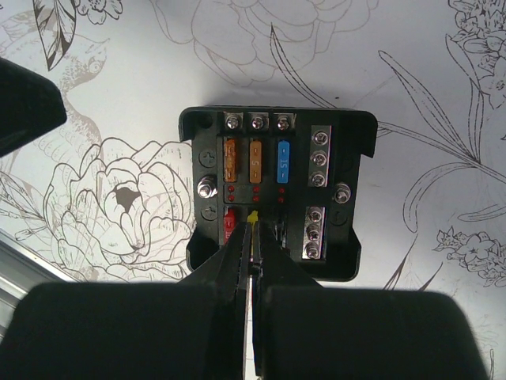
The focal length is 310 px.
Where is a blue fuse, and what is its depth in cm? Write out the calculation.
Pixel: (283, 146)
Edges: (282, 183), (284, 140)
Size in the image = sqrt((284 - 282)**2 + (183 - 140)**2) = 43 px
Real size ~ 2.0 cm
Distance = focal length * real size / size in the image = 310 * 2.0 / 43 = 14.4 cm
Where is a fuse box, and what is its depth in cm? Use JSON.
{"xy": [281, 165], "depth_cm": 14.5}
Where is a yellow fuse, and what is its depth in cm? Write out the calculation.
Pixel: (255, 146)
Edges: (255, 141), (255, 183)
Size in the image = 183 - 141 = 42 px
Real size ~ 2.0 cm
Distance = focal length * real size / size in the image = 310 * 2.0 / 42 = 14.8 cm
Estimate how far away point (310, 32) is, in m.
0.15
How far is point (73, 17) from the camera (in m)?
0.16
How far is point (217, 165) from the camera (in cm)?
15.4
